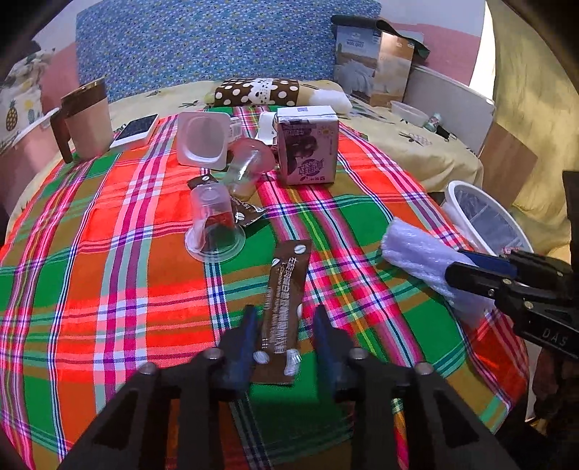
Which one is closer to the lens, pixel (284, 426) or pixel (190, 167), in this image?
A: pixel (284, 426)
B: pixel (190, 167)
A
What is the distance between the camera and pixel (261, 394)?
A: 4.8cm
B: 18.5cm
C: 9.4cm
C
Is pixel (143, 208) farther from the camera than pixel (197, 77), or is it the other way around?
A: pixel (197, 77)
B: pixel (143, 208)
A
From the camera, how far is pixel (315, 362)?
A: 10.8cm
B: 21.6cm
C: 5.4cm
D: 43.2cm
A
I want to know how far pixel (284, 426) is from pixel (315, 362).
A: 8.5cm
B: 3.9cm
B
